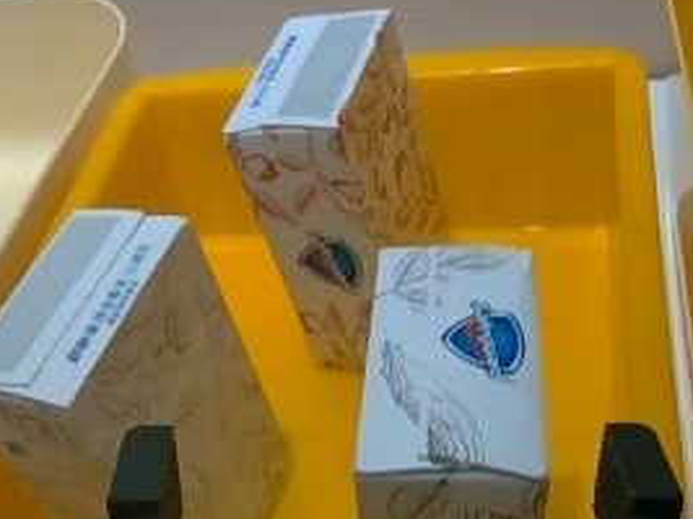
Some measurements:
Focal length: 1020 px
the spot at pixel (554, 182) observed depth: 36 cm
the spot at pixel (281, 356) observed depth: 35 cm
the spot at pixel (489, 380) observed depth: 19 cm
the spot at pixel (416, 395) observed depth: 19 cm
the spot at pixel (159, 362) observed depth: 24 cm
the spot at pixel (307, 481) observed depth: 31 cm
